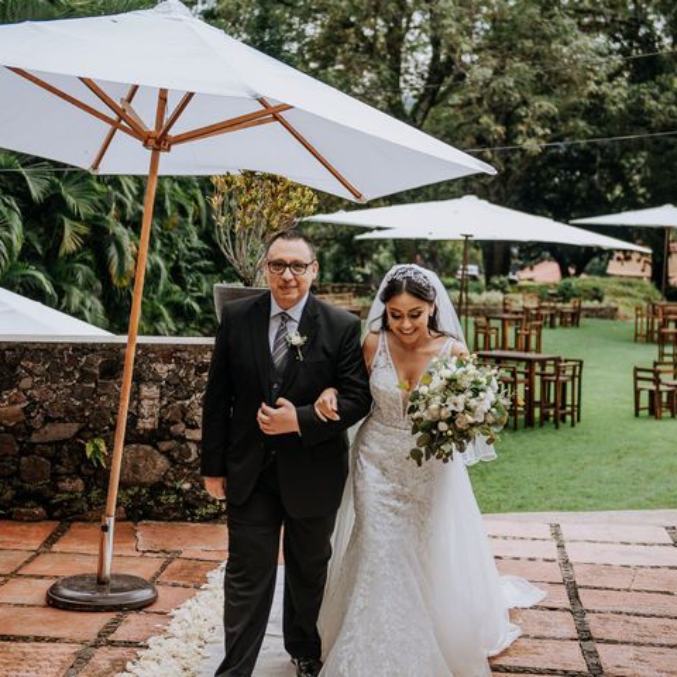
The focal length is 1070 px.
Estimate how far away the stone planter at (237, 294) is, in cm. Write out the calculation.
Edge pixels: (217, 320), (265, 288)
Physical span: about 35.9 cm
Apparent span = sqrt((265 - 217)^2 + (320 - 288)^2) = 58 px
Depth = focal length * physical span / apparent span = 1070 * 35.9 / 58 = 662.3 cm
